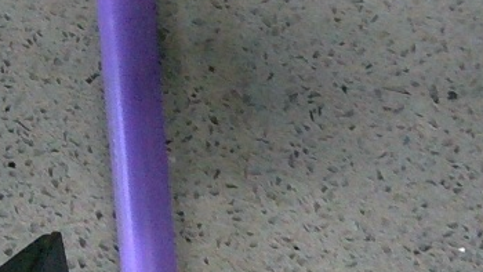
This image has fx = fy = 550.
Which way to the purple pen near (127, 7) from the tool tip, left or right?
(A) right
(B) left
B
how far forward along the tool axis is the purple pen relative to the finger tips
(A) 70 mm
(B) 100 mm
A
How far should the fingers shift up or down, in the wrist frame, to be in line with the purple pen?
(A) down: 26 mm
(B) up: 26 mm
B
